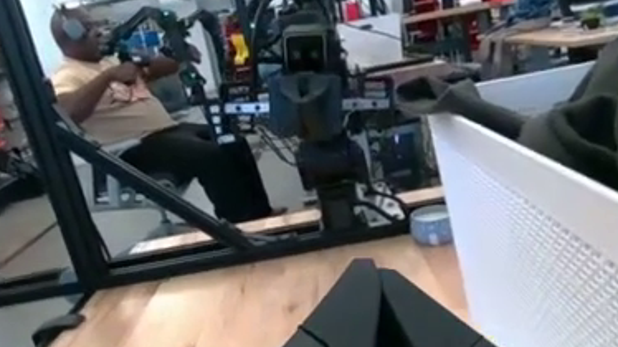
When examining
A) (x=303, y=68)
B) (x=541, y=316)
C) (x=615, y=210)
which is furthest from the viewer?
(x=303, y=68)

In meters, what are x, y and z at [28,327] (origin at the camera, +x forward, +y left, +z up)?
(0.698, 0.368, -0.203)

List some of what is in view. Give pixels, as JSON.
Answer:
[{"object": "person", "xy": [108, 78]}]

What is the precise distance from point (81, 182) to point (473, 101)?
23.42 inches

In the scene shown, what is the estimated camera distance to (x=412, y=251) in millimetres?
677

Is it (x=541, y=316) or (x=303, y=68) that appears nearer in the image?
(x=541, y=316)

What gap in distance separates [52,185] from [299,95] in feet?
1.291

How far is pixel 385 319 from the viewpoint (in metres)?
0.083

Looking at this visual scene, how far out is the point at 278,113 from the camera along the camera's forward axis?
558mm

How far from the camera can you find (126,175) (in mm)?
740

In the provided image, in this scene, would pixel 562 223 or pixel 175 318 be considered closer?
pixel 562 223

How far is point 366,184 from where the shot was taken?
757mm

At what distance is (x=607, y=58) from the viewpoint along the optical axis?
0.362 m

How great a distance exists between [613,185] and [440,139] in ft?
0.509

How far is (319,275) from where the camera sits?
26.23 inches

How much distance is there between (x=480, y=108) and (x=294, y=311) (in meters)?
0.347

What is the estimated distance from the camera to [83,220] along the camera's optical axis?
752 mm

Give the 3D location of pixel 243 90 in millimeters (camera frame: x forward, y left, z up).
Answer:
(583, 69, 88)
